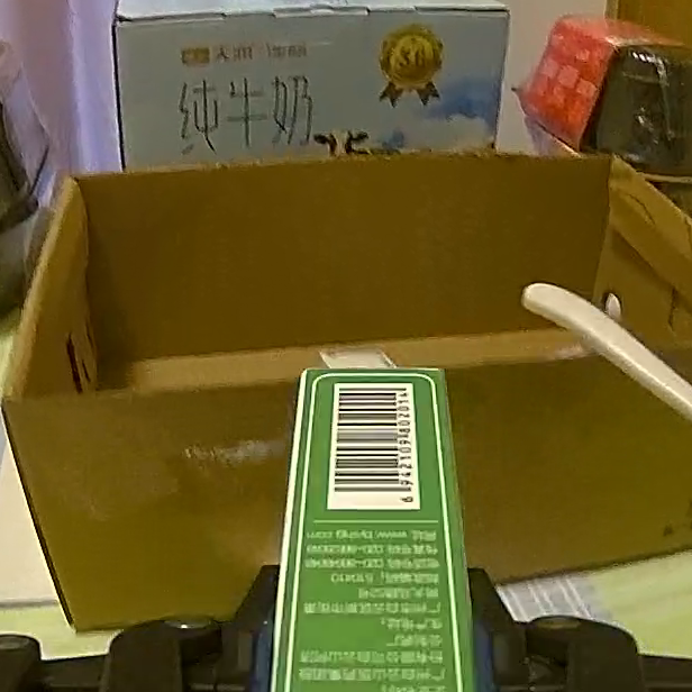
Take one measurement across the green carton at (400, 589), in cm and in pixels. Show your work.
True span ≈ 2.9 cm
Edges: (276, 592), (468, 588)
Span in pixels = √((468 − 276)² + (592 − 588)²) = 192 px
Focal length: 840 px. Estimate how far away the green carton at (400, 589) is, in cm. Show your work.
Distance = focal length × true span / span in pixels = 840 × 2.9 / 192 = 12.7 cm
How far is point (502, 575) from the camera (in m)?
0.387
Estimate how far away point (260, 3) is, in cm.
52.8
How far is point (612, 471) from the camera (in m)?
0.359
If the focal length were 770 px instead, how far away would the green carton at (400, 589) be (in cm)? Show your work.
Distance = focal length × true span / span in pixels = 770 × 2.9 / 192 = 11.6 cm
